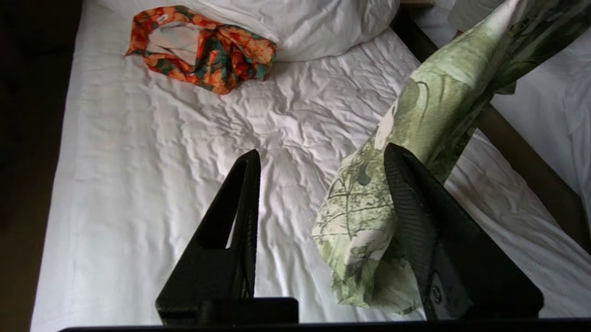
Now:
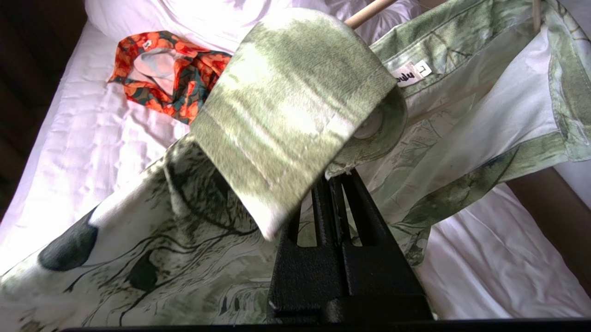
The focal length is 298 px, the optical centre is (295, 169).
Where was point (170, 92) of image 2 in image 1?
[191, 62]
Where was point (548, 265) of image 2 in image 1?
[517, 187]
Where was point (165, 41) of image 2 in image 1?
[181, 15]
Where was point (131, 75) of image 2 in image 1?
[148, 48]
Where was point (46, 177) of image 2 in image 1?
[91, 139]
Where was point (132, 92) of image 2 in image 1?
[154, 63]
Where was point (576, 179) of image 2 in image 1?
[530, 133]
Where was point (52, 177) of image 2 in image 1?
[97, 139]
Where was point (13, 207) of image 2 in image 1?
[65, 166]
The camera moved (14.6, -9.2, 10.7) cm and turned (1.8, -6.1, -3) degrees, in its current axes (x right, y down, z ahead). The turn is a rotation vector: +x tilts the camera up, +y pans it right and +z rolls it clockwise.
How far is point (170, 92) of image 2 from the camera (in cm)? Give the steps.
In image 1: (191, 62)
Lens distortion: small
With the camera's turn undone = (191, 62) rotated by (-1.8, 6.1, 3) degrees = (232, 71)
Parallax in x = 232 - 170 = 62 px
Pixels from centre = 232 - 295 = -63 px
Depth = (focal length * move right - pixels from centre * move ahead) / parallax = (298 * 14.6 - (-63) * 10.7) / 62 = (4350.8 - (-674.1)) / 62 = 5024.9 / 62 = 81.0 cm
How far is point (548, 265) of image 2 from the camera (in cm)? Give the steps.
In image 1: (517, 187)
Lens distortion: small
With the camera's turn undone = (517, 187) rotated by (-1.8, 6.1, 3) degrees = (570, 212)
Parallax in y = 212 - 265 = -53 px
Pixels from centre = 212 - 169 = 43 px
Depth = (focal length * move down - pixels from centre * move ahead) / parallax = (298 * (-9.2) - 43 * 10.7) / (-53) = (-2741.6 - 460.1) / (-53) = -3201.7 / (-53) = 60.4 cm
